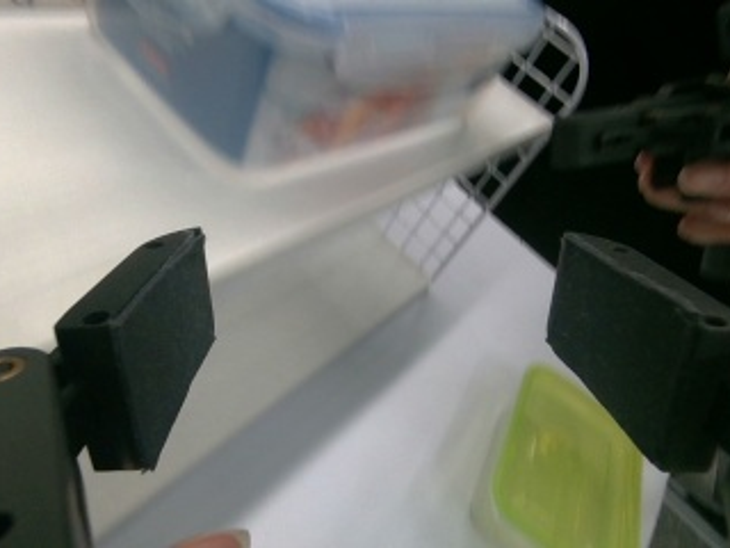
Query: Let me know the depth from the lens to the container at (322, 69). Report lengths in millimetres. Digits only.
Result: 161
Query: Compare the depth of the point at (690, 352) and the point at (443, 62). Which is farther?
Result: point at (443, 62)
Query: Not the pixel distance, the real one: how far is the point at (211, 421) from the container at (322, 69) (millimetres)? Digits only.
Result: 239
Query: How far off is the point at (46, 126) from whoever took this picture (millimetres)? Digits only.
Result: 162
